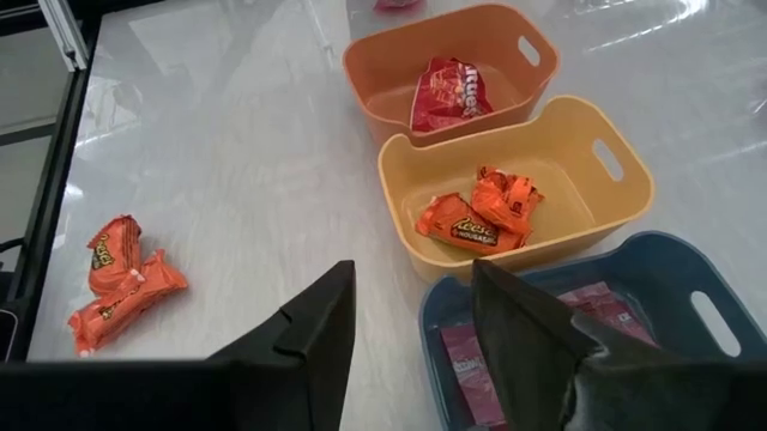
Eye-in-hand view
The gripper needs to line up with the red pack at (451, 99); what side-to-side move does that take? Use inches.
Right 1.8 inches.

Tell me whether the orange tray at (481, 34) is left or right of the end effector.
Right.

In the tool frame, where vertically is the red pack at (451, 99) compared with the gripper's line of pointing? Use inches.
Up 1.2 inches.

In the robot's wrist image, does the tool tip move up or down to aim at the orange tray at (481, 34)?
Up.

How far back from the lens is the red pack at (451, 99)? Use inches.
Approx. 12.9 inches.

